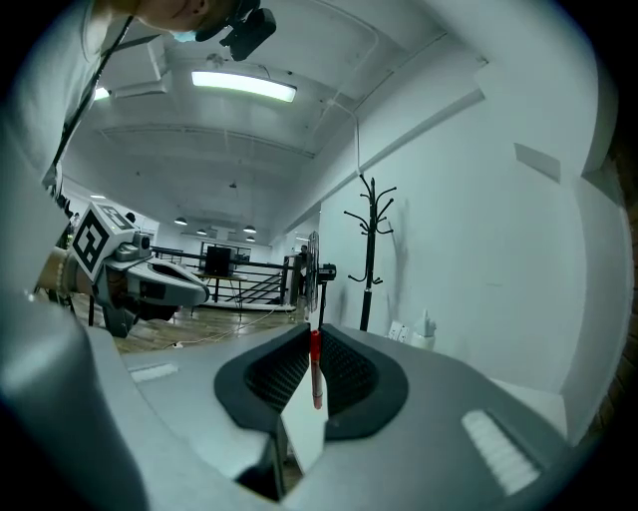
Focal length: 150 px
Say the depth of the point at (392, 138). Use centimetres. 101.1 cm
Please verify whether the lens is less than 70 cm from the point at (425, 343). Yep
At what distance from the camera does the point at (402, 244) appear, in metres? 0.938 m
